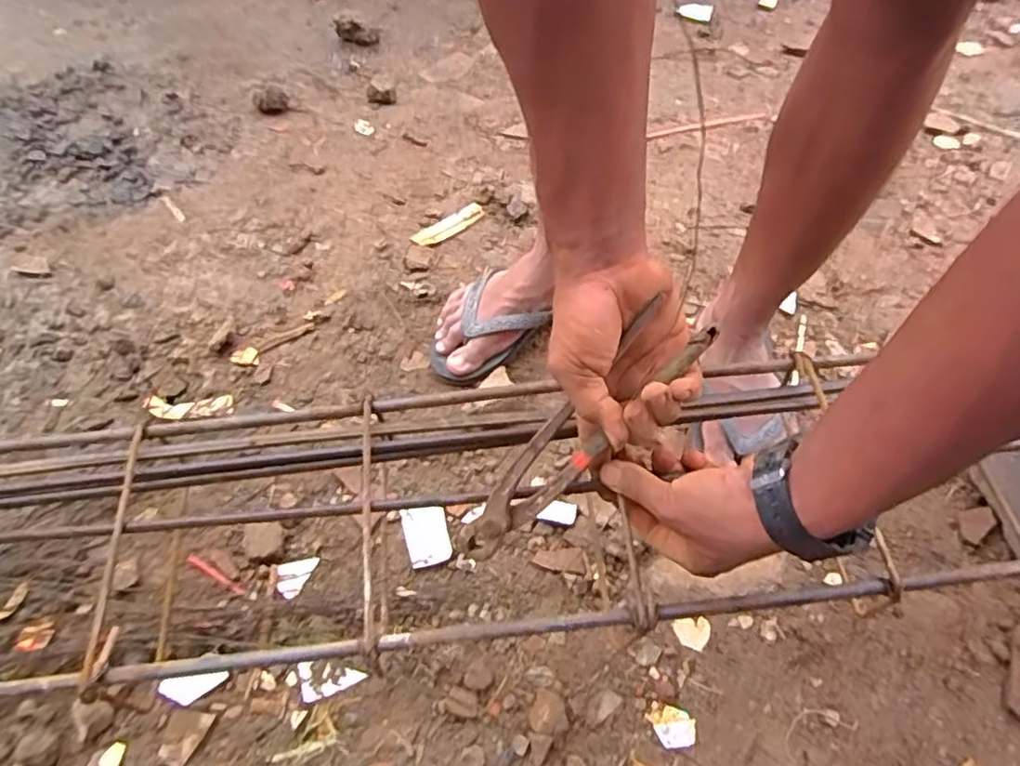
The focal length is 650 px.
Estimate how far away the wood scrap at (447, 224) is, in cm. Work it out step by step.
Opposite edges: (416, 244), (483, 208)
True span ~ 10.8 cm
Span in pixels = sqrt((483 - 416)**2 + (244 - 208)**2) = 76 px
Depth = focal length * true span / span in pixels = 650 * 10.8 / 76 = 92.4 cm
